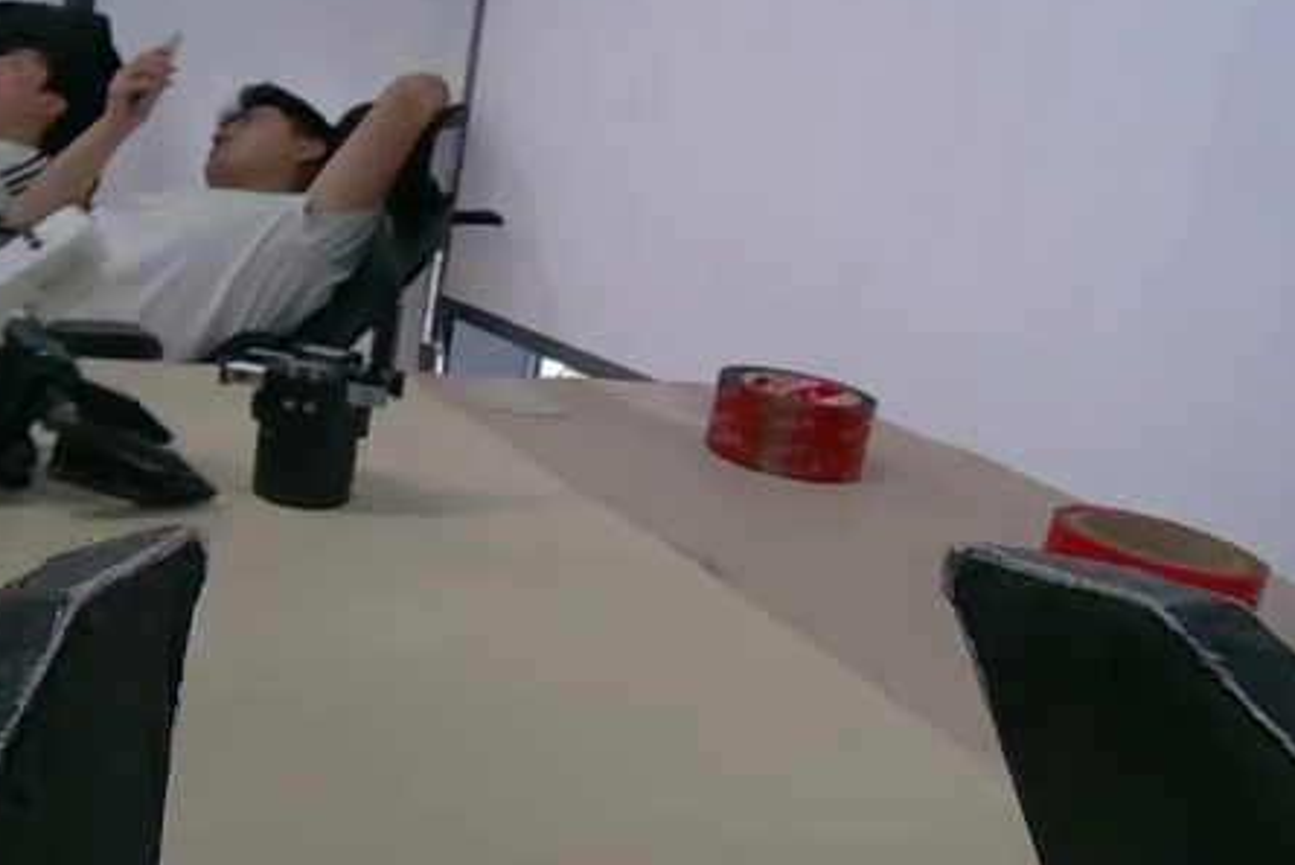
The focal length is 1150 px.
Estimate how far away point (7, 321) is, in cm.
48.6
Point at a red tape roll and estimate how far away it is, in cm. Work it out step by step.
Pixel: (798, 426)
Edge pixels: (715, 408), (865, 441)
Span in the image = √((865 - 715)² + (441 - 408)²) = 154 px
Real span ≈ 9.8 cm
Depth = focal length × real span / span in the image = 1150 × 9.8 / 154 = 73.2 cm
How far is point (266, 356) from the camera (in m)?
0.524
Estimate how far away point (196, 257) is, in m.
1.374
